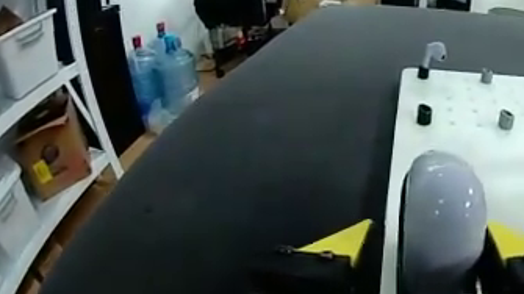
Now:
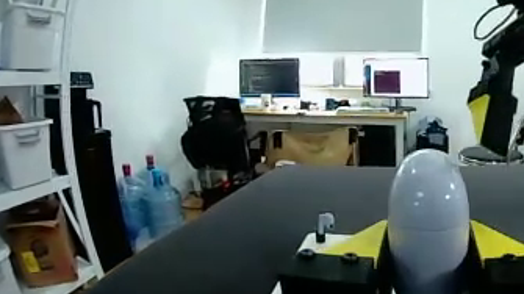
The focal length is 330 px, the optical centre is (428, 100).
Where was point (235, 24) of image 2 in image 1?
out of view
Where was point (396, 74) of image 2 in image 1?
out of view
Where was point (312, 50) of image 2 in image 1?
out of view
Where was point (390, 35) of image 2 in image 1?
out of view
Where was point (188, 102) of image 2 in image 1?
out of view
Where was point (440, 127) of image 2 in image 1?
out of view
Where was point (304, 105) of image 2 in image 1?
out of view
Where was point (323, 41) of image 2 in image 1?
out of view
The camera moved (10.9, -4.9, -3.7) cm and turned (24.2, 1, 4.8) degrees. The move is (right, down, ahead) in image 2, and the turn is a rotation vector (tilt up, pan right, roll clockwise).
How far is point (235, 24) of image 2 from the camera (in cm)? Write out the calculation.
In image 1: out of view, so can't triangulate
Estimated depth: about 272.1 cm
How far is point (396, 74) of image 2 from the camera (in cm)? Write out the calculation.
In image 1: out of view, so can't triangulate
Estimated depth: about 272.3 cm
